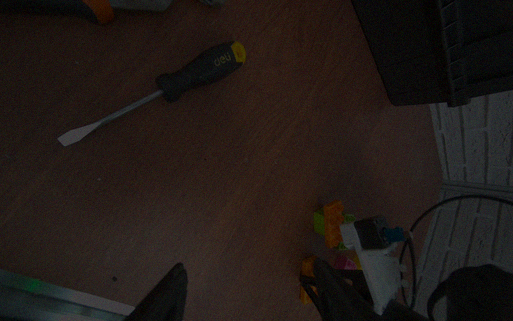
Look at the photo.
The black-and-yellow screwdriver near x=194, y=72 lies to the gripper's left.
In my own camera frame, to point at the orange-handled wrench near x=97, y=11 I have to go up.
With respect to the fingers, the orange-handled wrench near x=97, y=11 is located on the left.
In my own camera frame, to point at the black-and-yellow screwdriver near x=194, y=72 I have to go up.
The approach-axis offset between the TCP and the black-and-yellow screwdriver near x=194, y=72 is 11.0 cm.
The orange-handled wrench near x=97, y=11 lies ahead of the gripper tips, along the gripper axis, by 9.3 cm.
